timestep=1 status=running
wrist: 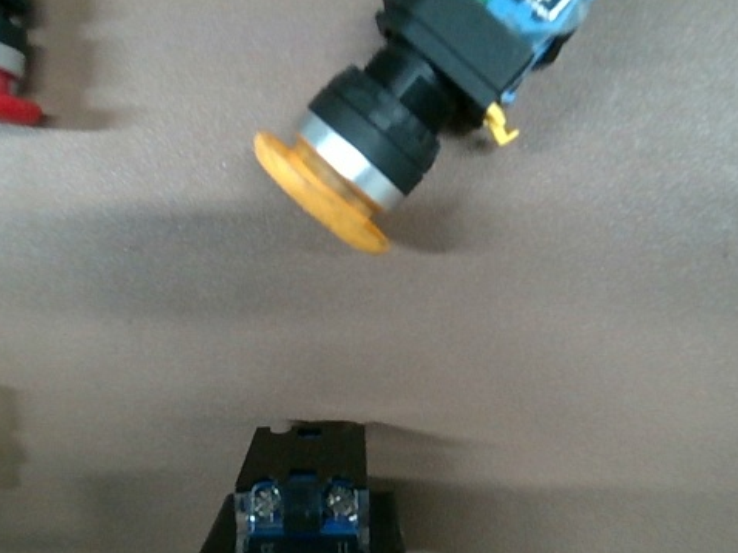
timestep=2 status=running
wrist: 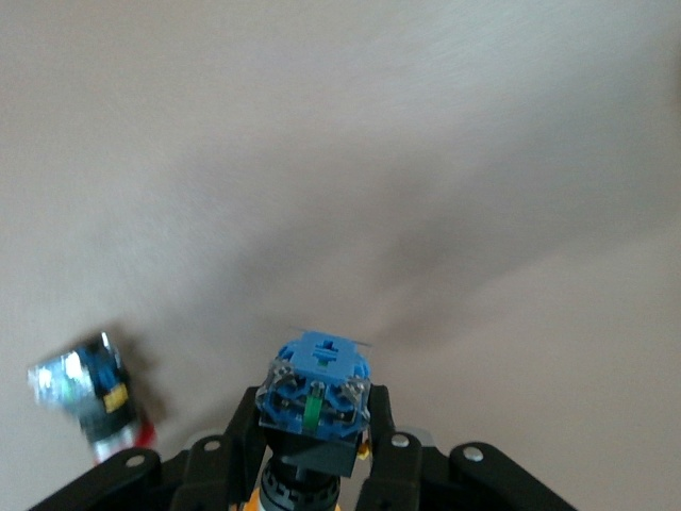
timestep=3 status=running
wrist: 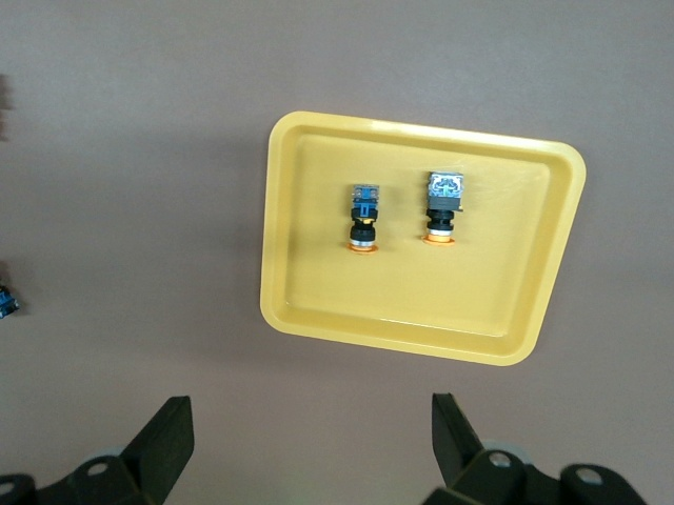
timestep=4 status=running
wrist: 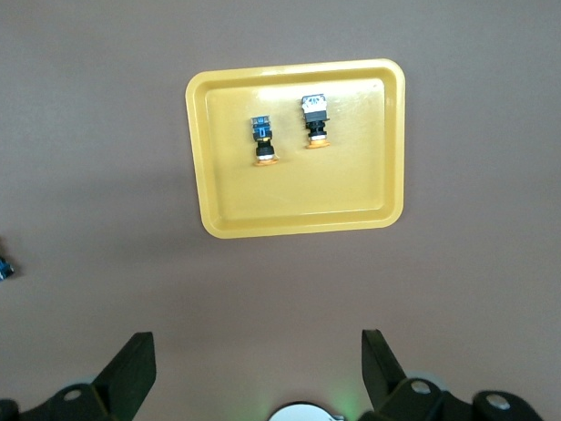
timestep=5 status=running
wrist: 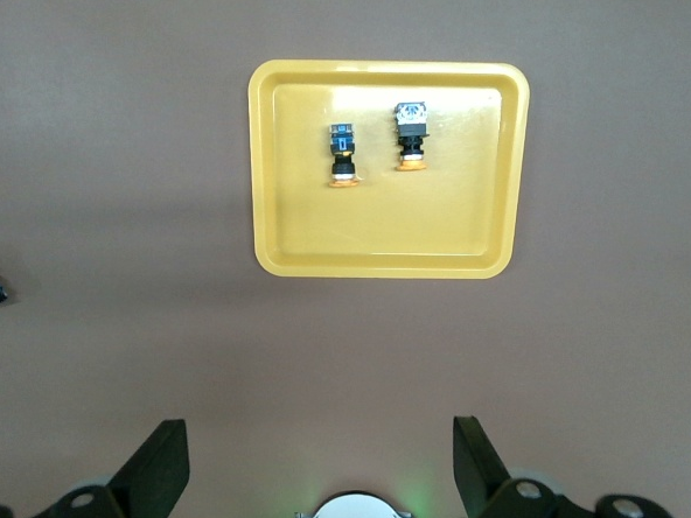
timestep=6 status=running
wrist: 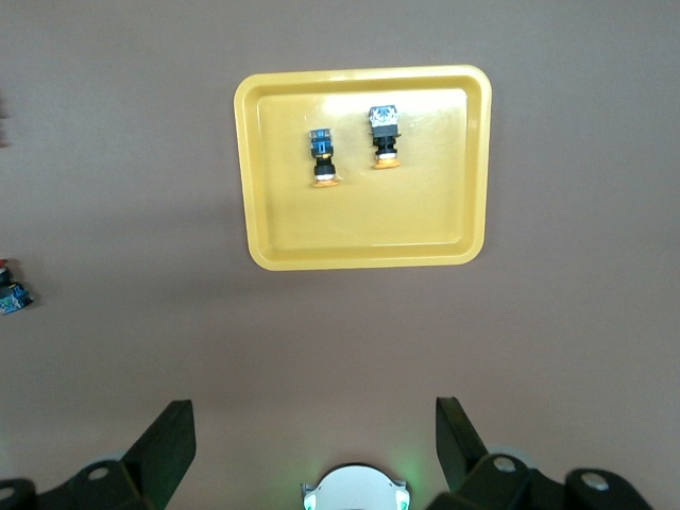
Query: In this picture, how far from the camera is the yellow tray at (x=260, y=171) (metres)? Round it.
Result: approx. 0.57 m
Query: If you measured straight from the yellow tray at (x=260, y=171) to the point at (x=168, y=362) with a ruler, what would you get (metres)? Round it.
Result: approx. 0.35 m
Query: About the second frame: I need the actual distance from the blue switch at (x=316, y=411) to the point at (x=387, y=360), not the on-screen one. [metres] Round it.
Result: approx. 0.13 m
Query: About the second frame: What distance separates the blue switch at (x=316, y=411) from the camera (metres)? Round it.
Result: approx. 0.12 m
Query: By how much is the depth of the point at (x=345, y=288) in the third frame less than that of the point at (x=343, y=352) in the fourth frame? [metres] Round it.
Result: 0.16 m
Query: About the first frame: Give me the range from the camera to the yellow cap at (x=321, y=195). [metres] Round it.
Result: approx. 0.12 m
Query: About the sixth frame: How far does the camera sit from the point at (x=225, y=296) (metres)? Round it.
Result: approx. 0.63 m
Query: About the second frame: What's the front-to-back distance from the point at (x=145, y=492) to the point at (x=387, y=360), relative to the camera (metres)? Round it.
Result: approx. 0.14 m
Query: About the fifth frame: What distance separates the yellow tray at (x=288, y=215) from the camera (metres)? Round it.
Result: approx. 0.60 m
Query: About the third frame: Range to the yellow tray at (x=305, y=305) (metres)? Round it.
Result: approx. 0.52 m
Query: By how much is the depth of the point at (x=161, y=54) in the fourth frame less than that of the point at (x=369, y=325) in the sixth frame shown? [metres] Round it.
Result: 0.10 m
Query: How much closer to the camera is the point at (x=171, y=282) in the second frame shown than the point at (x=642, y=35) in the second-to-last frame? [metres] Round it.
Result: 0.29 m
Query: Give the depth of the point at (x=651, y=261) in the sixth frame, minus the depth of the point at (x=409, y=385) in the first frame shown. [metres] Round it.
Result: 0.44 m
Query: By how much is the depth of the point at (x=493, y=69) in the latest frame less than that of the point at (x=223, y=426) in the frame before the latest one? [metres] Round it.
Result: 0.14 m
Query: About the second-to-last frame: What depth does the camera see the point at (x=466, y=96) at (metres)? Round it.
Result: approx. 0.56 m
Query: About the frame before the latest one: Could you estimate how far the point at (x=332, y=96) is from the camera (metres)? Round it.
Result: approx. 0.56 m
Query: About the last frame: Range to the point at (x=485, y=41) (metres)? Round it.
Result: approx. 0.53 m
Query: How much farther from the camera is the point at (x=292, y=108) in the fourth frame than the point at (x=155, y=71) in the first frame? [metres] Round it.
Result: 0.40 m
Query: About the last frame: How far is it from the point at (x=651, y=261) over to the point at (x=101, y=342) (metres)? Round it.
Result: approx. 0.86 m
